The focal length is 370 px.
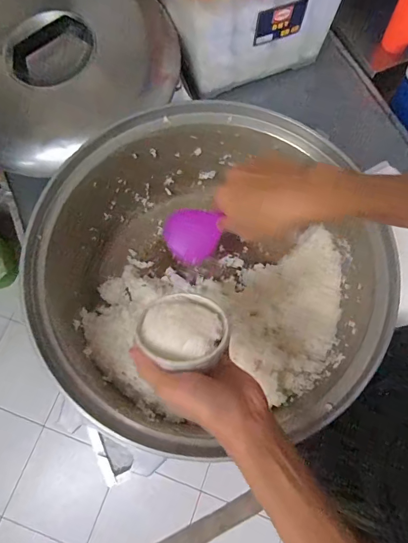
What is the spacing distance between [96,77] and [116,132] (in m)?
0.230

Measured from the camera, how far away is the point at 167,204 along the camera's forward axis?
701 mm

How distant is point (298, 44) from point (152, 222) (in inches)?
18.15

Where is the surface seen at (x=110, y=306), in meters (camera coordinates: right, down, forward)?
(-0.156, 0.059, 0.626)

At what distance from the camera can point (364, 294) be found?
513mm

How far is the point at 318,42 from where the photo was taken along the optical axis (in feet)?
2.498

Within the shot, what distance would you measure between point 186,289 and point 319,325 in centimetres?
21.9

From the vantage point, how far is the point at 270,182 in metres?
0.347

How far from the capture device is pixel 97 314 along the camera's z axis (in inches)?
23.85

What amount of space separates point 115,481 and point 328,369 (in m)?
0.367

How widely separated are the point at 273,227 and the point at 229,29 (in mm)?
484

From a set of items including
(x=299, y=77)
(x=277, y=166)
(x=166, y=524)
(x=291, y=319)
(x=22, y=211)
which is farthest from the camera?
(x=166, y=524)

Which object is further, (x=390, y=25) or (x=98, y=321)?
(x=390, y=25)

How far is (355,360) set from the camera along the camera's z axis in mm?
461

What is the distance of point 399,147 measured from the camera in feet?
2.556

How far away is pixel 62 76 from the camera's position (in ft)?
2.213

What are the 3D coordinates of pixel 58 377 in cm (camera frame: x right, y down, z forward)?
(-16.8, 12.3, 43.4)

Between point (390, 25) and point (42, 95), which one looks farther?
point (390, 25)

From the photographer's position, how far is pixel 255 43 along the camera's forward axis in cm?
69.1

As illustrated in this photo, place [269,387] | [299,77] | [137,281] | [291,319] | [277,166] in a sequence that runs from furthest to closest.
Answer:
[299,77]
[137,281]
[291,319]
[269,387]
[277,166]

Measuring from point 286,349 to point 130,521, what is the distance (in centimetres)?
109.7

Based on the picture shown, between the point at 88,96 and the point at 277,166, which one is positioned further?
the point at 88,96

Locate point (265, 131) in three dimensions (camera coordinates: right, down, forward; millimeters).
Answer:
(92, -210, 561)
